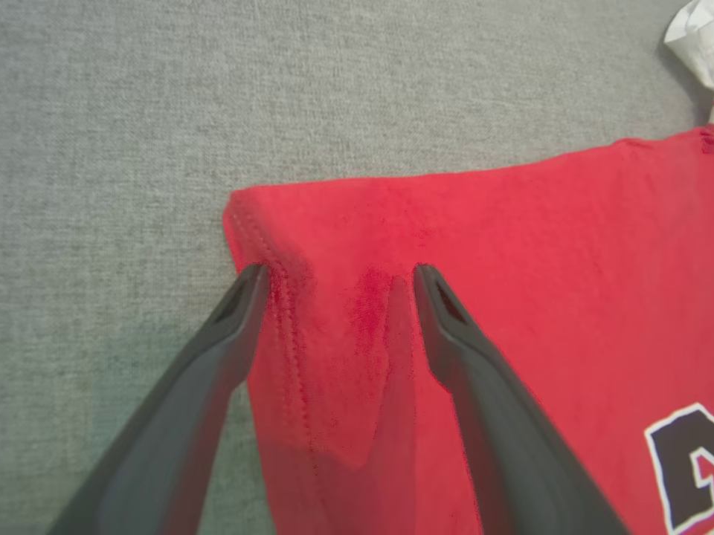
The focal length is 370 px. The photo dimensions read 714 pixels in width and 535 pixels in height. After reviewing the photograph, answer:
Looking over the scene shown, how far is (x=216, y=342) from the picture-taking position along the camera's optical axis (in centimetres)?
7.7

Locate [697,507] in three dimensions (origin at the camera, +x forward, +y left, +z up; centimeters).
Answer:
(13.9, -12.8, -9.1)

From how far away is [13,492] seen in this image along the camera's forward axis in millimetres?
78

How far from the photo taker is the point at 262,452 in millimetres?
99

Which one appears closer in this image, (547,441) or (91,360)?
(547,441)

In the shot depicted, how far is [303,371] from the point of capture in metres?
0.106

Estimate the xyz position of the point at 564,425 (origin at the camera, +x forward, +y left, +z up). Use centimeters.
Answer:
(13.0, -7.1, -5.4)

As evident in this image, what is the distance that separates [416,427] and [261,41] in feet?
0.447

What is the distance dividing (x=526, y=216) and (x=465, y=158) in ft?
0.108

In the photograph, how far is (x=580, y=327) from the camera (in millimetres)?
140

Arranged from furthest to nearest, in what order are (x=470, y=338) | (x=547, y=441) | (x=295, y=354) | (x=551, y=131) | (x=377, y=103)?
(x=551, y=131) → (x=377, y=103) → (x=295, y=354) → (x=470, y=338) → (x=547, y=441)

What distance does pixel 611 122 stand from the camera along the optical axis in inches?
6.69

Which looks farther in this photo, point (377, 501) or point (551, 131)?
point (551, 131)

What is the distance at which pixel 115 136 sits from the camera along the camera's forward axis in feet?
0.325

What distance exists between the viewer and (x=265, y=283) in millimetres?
101

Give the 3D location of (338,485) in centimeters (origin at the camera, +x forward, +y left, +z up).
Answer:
(10.4, 0.5, -6.2)

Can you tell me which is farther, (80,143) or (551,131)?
(551,131)

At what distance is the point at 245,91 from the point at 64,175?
0.059 metres

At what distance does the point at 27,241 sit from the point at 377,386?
0.105 meters

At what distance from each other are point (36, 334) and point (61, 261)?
1.9 cm

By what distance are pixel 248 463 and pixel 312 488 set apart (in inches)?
0.77

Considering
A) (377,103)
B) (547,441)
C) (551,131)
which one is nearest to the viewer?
(547,441)

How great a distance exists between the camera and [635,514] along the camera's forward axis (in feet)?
0.430
